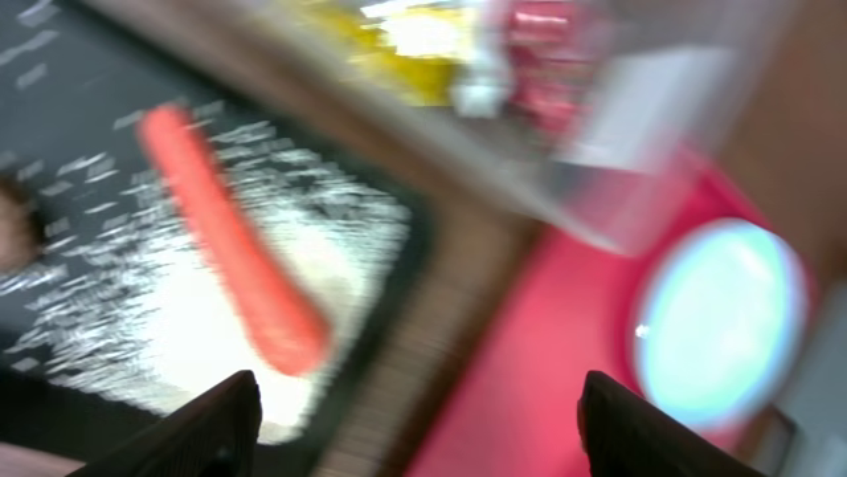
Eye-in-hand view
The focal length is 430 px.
Is the carrot at 286,326 beyond where the jaws end up after a 20 cm advance along their pointing direction?

no

Could you tell me how far to the left or right the carrot at 286,326 is from the fingers, in cm?

left: 6.9

